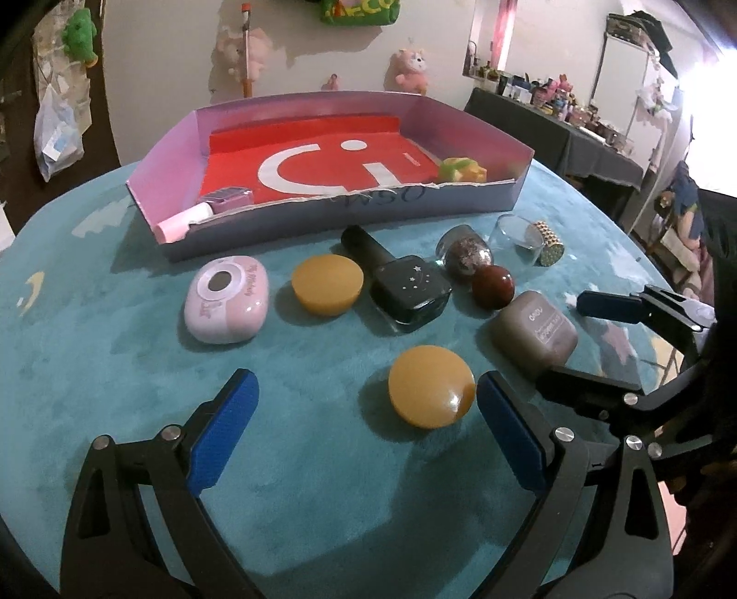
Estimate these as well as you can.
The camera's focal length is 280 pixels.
1. Work out how far the spot at pixel (422, 355) is from the camera's viewpoint. Answer in cm.
The depth is 11.9 cm.
2. Depth of the spot at pixel (309, 75) from the viewer in cm?
The camera is 95.4 cm from the spot at pixel (309, 75).
3. Check whether the distance from the camera to the spot at pixel (570, 344) exceeds 6.2 cm.
yes
4. Which is closer to where the photo was taken from, the spot at pixel (494, 465) or the spot at pixel (237, 266)?
The spot at pixel (494, 465) is nearer.
5. What depth would a depth sensor at the camera report for the spot at pixel (248, 131) in cm?
Depth: 28.4 cm.
6. What's the length of the vector from the spot at pixel (338, 356) to the spot at pixel (309, 75) in cm?
Straight line: 130.0 cm.
